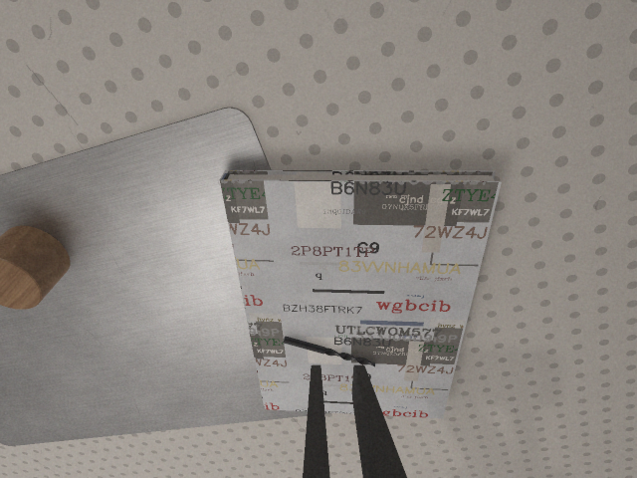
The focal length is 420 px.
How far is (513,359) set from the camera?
28.6 centimetres

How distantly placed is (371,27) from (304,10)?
29mm

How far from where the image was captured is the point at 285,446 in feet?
1.24

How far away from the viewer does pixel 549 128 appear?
0.629 feet

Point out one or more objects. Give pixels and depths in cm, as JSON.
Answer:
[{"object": "cylinder", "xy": [29, 266], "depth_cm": 23.1}, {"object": "book", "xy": [358, 279], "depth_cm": 23.6}]

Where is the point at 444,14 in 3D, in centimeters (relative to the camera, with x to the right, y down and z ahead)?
(5.1, -9.1, 16.8)

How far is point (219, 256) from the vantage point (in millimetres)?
250

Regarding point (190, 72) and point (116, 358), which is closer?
point (190, 72)

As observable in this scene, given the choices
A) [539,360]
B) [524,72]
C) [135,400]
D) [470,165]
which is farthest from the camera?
[135,400]

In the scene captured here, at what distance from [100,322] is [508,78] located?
292 millimetres

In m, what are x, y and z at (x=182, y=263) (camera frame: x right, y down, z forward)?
(-0.083, 0.015, 0.255)

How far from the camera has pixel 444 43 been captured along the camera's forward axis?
17.4 cm

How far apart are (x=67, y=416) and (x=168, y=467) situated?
0.370ft

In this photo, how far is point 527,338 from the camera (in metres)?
0.27

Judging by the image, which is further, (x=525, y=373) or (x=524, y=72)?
(x=525, y=373)

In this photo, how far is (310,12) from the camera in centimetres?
17.1

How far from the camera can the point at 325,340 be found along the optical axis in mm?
269
